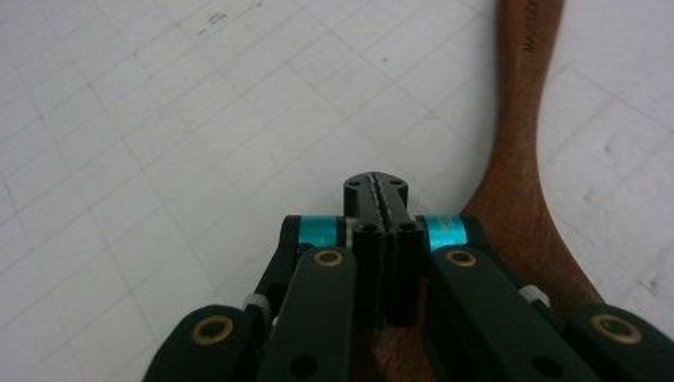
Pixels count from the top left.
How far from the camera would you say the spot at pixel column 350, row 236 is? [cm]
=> 7.4 cm
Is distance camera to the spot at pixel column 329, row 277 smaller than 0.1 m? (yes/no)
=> yes
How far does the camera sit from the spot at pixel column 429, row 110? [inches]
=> 4.8 in
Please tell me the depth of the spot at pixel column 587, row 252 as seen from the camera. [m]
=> 0.097 m
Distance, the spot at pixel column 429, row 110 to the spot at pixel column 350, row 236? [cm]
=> 6.9 cm
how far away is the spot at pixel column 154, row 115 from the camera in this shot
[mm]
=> 141 mm
